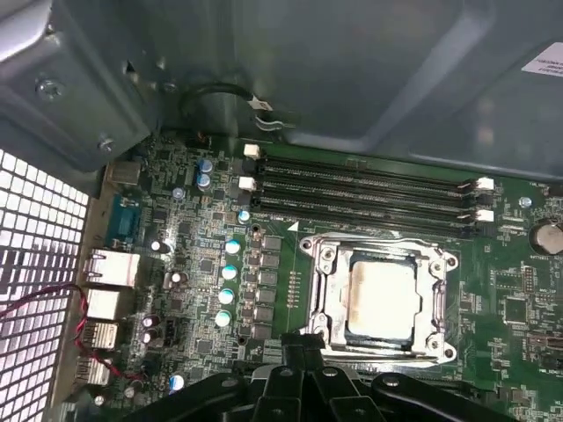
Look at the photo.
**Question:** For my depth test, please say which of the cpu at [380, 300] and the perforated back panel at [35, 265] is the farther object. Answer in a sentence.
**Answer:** Between the cpu at [380, 300] and the perforated back panel at [35, 265], the one lying at greater depth is the cpu.

